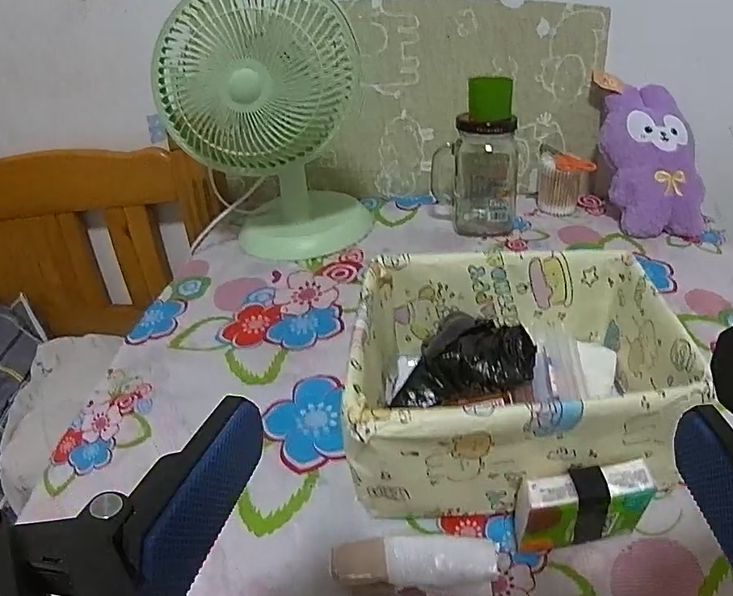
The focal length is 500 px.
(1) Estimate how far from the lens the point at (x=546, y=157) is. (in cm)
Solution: It's about 60.9 centimeters away.
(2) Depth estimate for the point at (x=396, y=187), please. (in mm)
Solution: About 716 millimeters.
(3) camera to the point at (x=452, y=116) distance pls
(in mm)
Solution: 651 millimeters.
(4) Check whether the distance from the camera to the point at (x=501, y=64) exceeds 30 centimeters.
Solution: Yes
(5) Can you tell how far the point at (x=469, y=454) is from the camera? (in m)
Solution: 0.237 meters or so.
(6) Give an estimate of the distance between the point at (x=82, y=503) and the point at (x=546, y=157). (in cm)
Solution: Estimated: 64.2 centimeters.
